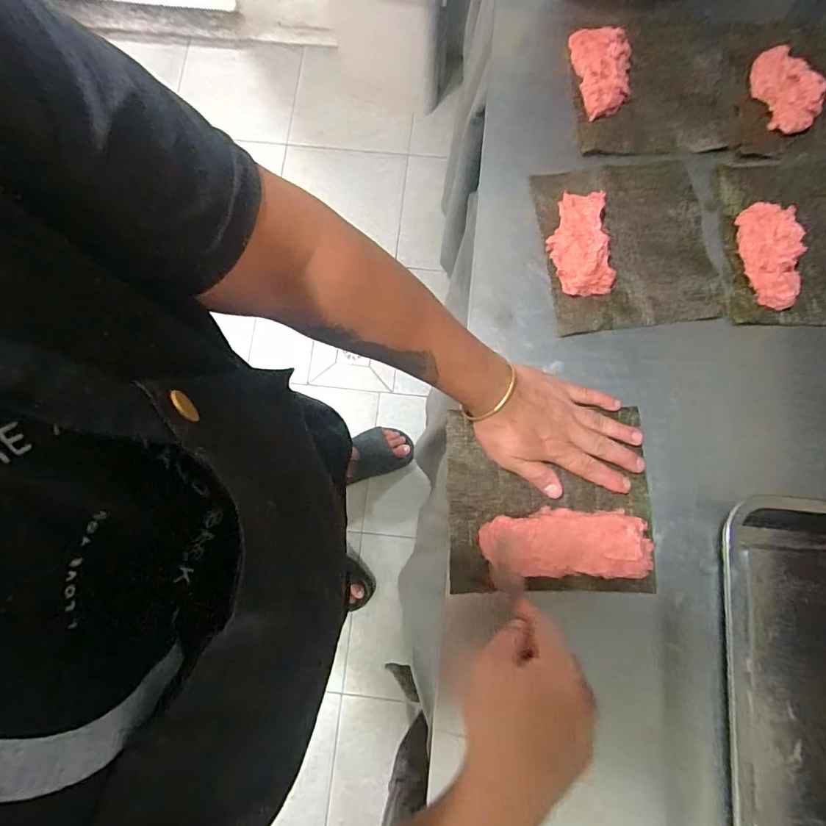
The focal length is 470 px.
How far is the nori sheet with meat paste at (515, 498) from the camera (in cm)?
47.6
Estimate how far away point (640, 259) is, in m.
0.52
